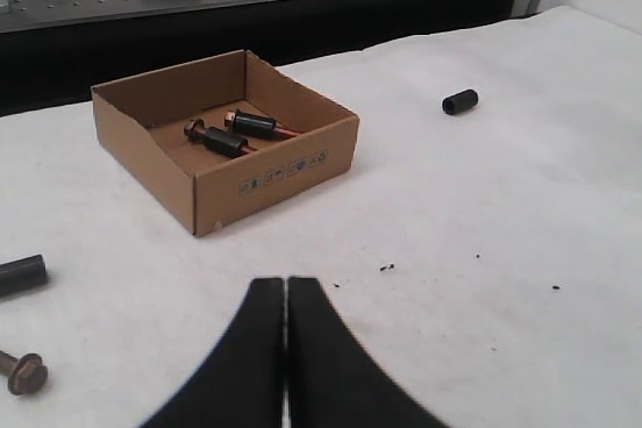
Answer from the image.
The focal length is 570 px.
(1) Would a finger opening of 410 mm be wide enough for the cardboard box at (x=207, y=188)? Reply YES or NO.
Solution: YES
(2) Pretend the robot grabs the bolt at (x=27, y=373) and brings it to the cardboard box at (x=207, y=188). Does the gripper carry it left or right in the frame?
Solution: right
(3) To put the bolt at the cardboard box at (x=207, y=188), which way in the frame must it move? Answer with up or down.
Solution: up
